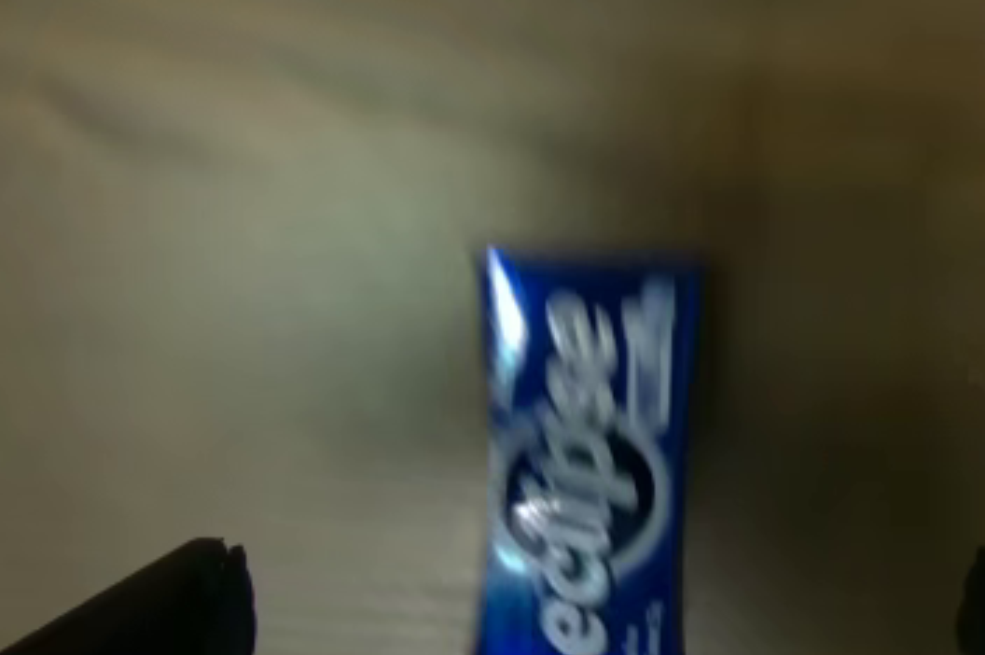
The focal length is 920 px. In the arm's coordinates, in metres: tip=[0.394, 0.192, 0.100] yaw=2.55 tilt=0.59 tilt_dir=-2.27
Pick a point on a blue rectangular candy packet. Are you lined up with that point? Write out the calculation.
Blue rectangular candy packet: pixel (586, 317)
Going straight down, the gripper lands at: (628, 398)
Gap right in the picture ≈ -0.008 m
Gap up in the picture ≈ 0.017 m
Picture right, in the arm's axes = (cos(yaw), sin(yaw)) = (cos(2.55), sin(2.55)) = (-0.830, 0.558)
Picture up, in the arm's axes = (-sin(yaw), cos(yaw)) = (-0.558, -0.830)
Move = gap right · picture right + gap up · picture up = -0.008 · (-0.830, 0.558) + 0.017 · (-0.558, -0.830) = (-0.003, -0.019) m
Target = tip + move = (0.394, 0.192) + (-0.003, -0.019) = (0.391, 0.173) m
Length of the move = √((-0.003)² + (-0.019)²) = 0.019 m
Lined up (within 0.02 m)? 0.019 < 0.02, so yes
